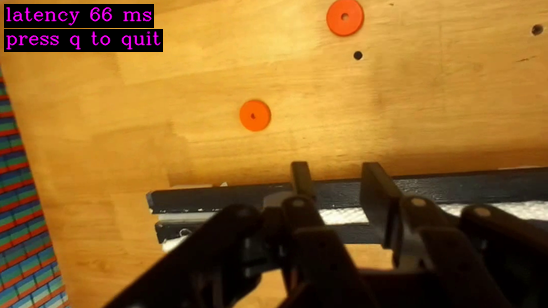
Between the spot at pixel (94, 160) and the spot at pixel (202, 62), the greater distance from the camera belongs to the spot at pixel (94, 160).
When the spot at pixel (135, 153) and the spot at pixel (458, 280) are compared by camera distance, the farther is the spot at pixel (135, 153).
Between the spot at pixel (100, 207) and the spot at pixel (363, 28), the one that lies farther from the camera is the spot at pixel (100, 207).
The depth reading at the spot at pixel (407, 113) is 40 cm.
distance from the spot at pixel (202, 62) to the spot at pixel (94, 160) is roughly 24 cm
